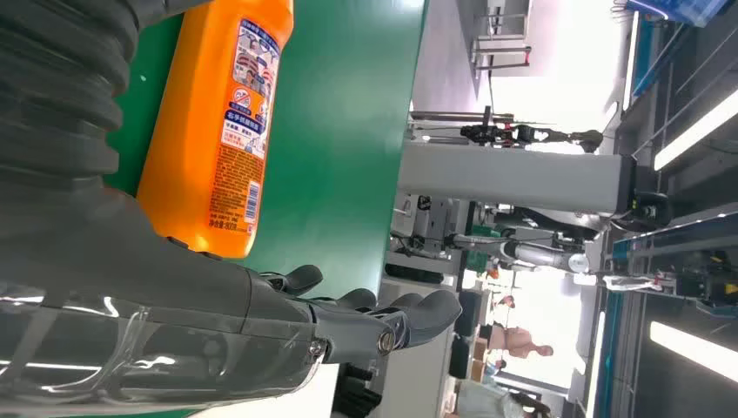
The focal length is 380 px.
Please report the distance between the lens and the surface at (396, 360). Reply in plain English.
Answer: Roughly 205 centimeters from the viewpoint.
